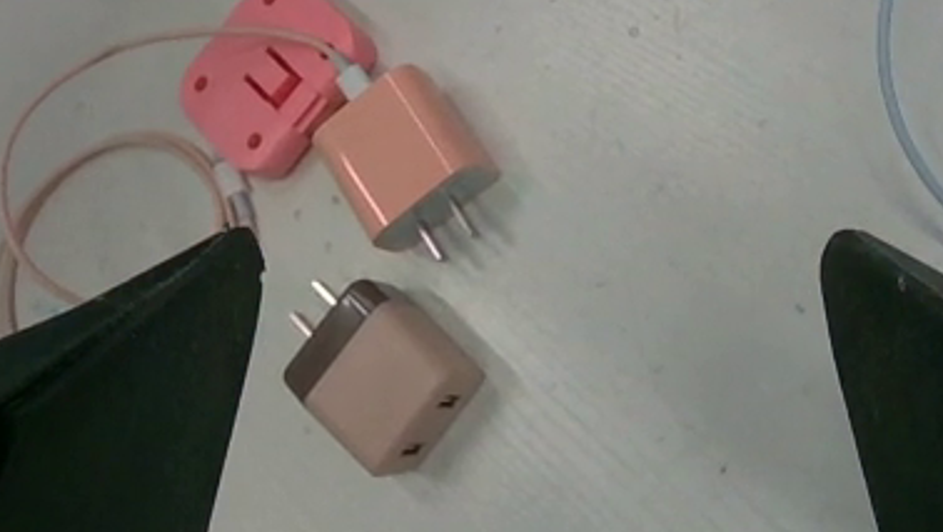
Seen from the camera, which is farther off, the pink plug located at (268, 78) or the tan charger located at (385, 380)? The pink plug is further.
Give me the width of the tan charger located at (385, 380), please. It's about 50 mm across.
Teleop here, how wide is the salmon charger located at (405, 161) so I can set the jaws? Probably around 44 mm.
From the camera, how far is the salmon charger located at (405, 161)? I'd estimate 296 mm.
